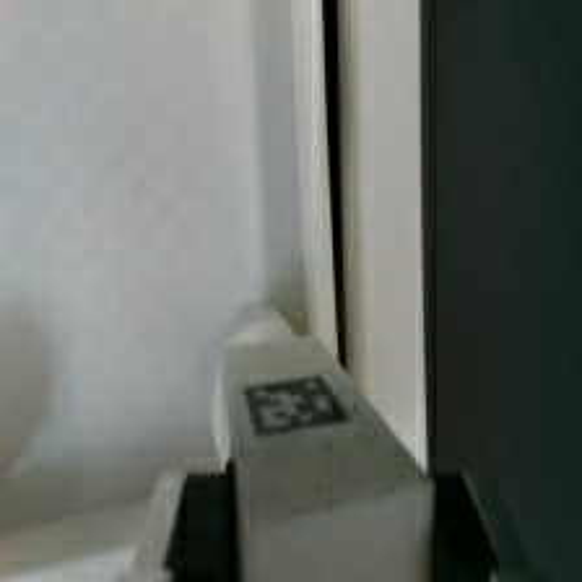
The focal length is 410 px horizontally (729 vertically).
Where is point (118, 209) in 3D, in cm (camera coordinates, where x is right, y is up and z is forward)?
(-6.5, 1.6, 15.1)

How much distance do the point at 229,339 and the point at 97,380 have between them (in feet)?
0.162

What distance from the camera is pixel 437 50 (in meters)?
0.163

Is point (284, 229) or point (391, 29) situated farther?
point (284, 229)

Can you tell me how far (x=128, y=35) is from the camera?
148 mm

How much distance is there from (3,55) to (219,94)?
0.245 ft

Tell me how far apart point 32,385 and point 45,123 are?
0.176 ft

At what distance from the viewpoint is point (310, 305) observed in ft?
0.499

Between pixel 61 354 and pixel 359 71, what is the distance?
0.396ft

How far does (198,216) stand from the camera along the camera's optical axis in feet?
0.507

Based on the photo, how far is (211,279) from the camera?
0.156 m

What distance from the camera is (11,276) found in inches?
5.80

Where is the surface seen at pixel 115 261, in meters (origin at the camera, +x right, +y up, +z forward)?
(-0.066, 0.005, 0.152)

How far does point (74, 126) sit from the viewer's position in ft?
0.484

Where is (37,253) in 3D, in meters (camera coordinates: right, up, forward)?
(-0.093, 0.007, 0.148)

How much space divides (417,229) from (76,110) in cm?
12.2

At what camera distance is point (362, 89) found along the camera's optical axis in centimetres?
13.3

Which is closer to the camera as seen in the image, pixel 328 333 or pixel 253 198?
pixel 328 333

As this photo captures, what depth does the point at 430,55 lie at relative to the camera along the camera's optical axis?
0.163 metres

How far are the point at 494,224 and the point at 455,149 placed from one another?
0.080 ft
